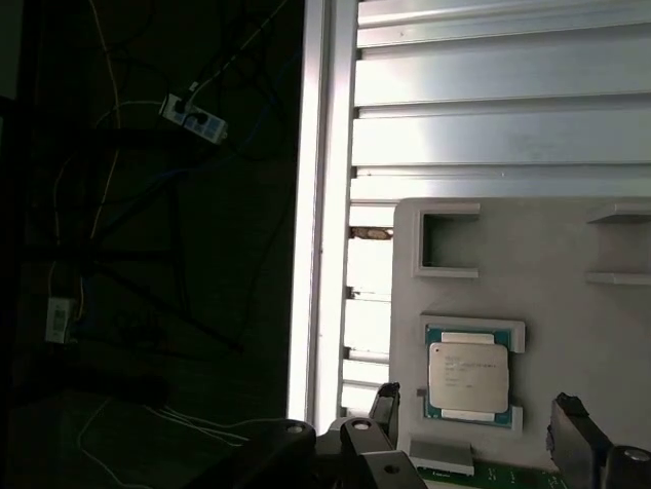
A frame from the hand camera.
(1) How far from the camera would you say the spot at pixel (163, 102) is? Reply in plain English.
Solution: In this image, the depth of the spot at pixel (163, 102) is roughly 121.7cm.
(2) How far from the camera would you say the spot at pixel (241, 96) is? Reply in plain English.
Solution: In this image, the depth of the spot at pixel (241, 96) is roughly 114.5cm.
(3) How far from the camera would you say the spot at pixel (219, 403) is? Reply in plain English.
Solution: In this image, the depth of the spot at pixel (219, 403) is roughly 113.0cm.
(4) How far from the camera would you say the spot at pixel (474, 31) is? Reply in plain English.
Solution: In this image, the depth of the spot at pixel (474, 31) is roughly 24.5cm.
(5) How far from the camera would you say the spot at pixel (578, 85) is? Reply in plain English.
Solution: In this image, the depth of the spot at pixel (578, 85) is roughly 22.8cm.
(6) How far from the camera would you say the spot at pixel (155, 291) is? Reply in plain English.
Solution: In this image, the depth of the spot at pixel (155, 291) is roughly 119.9cm.
